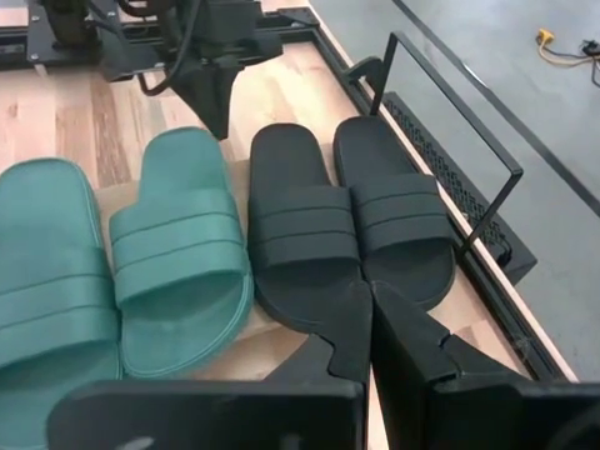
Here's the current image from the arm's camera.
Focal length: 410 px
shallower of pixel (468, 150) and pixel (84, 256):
Pixel (84, 256).
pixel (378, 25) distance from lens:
99.8 in.
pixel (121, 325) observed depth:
12.1 in.
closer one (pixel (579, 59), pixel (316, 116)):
Pixel (316, 116).
